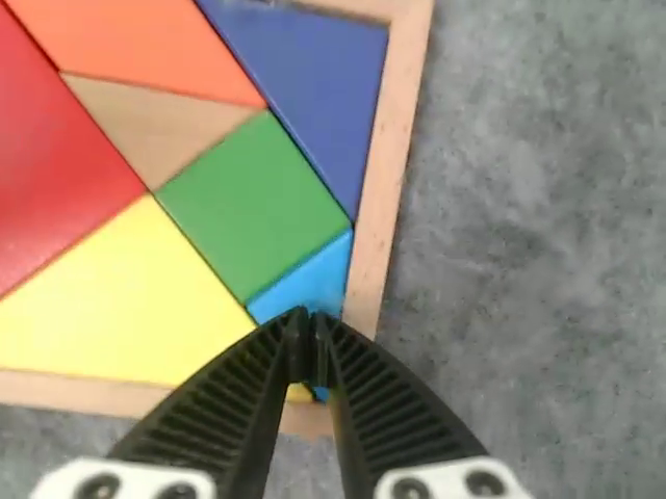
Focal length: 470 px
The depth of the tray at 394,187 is 5.2 inches.
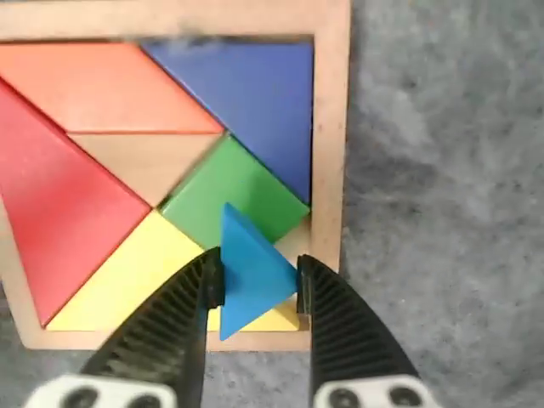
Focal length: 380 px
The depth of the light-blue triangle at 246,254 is 4.7 inches.
